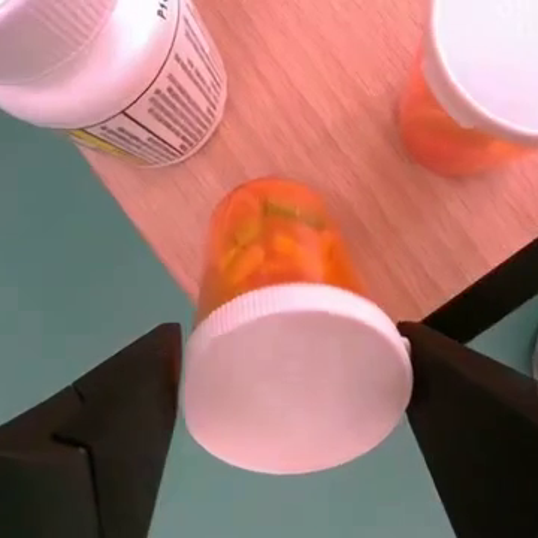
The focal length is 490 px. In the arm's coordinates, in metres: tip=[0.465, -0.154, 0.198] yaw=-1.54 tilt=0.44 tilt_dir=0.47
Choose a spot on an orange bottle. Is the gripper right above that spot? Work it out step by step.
Orange bottle: at (280, 262)
Spot straight below the gripper: (301, 351)
Offset right in the image ≈ -0.004 m
Offset up in the image ≈ 0.020 m
Image right, in the arm's axes = (cos(yaw), sin(yaw)) = (cos(-1.54), sin(-1.54)) = (0.031, -1.000)
Image up, in the arm's axes = (-sin(yaw), cos(yaw)) = (1.000, 0.031)
Move = offset right × image right + offset up × image up = -0.004 × (0.031, -1.000) + 0.020 × (1.000, 0.031) = (0.020, 0.005) m
Target = tip + move = (0.465, -0.154) + (0.020, 0.005) = (0.485, -0.149) m
Distance to move = √(0.020² + 0.005²) = 0.021 m
Lined up (within 0.02 m)? 0.021 ≥ 0.02, so no
